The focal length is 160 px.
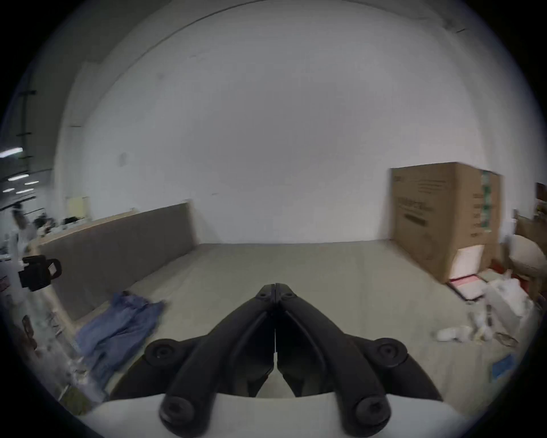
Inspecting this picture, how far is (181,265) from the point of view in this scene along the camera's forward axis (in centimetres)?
85.8

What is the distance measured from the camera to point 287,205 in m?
1.067

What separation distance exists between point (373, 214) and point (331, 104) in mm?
789

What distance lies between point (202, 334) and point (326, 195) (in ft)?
3.199

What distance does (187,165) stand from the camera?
45.13 inches

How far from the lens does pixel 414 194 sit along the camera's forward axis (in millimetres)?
629

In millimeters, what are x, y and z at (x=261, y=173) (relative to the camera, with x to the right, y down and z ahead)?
(-77, -308, 1054)

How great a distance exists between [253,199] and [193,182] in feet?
1.716

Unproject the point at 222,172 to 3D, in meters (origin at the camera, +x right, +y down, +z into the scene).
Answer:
(-0.370, -0.340, 1.105)

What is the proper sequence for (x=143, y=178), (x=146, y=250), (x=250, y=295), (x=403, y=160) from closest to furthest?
(x=250, y=295), (x=146, y=250), (x=403, y=160), (x=143, y=178)

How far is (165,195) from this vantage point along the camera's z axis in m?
1.257

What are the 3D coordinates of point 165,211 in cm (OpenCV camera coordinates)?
(-72.9, -5.1, 94.3)

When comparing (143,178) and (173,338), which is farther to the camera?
(143,178)

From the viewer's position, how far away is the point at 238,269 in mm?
796

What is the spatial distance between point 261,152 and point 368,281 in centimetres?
96.5

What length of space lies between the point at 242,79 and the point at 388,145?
1154 millimetres

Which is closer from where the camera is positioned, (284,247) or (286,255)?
(286,255)

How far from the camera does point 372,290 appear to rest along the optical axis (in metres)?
0.501

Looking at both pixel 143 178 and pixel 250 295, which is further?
pixel 143 178

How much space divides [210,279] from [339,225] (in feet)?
2.776

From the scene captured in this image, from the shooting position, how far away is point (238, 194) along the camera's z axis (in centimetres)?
111.9

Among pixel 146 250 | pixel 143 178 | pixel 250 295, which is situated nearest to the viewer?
pixel 250 295

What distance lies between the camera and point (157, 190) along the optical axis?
4.158 feet
